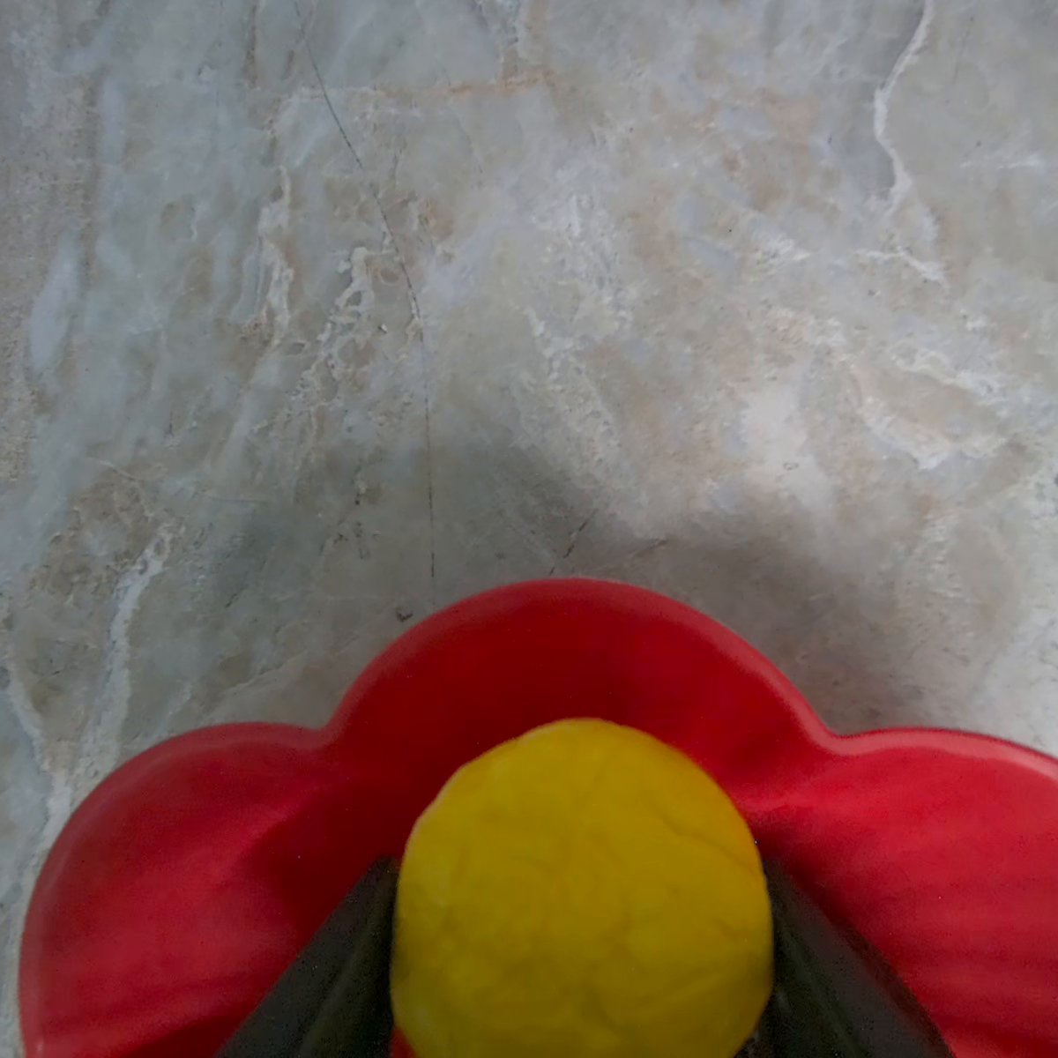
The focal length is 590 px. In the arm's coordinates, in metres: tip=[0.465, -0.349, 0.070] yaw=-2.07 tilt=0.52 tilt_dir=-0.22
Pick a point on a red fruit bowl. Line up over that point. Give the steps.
Red fruit bowl: pixel (1039, 912)
Spot straight below the gripper: (594, 765)
Error right in the image ≈ 0.082 m
Error up in the image ≈ -0.010 m
Image right, in the arm's axes = (cos(yaw), sin(yaw)) = (cos(-2.07), sin(-2.07)) = (-0.479, -0.878)
Image up, in the arm's axes = (-sin(yaw), cos(yaw)) = (0.878, -0.479)
Move = error right × image right + error up × image up = 0.082 × (-0.479, -0.878) + (-0.010) × (0.878, -0.479) = (-0.048, -0.067) m
Target = tip + move = (0.465, -0.349) + (-0.048, -0.067) = (0.417, -0.416) m
Distance to move = √((-0.048)² + (-0.067)²) = 0.082 m
Lined up already (within 0.02 m)? 0.082 ≥ 0.02, so no
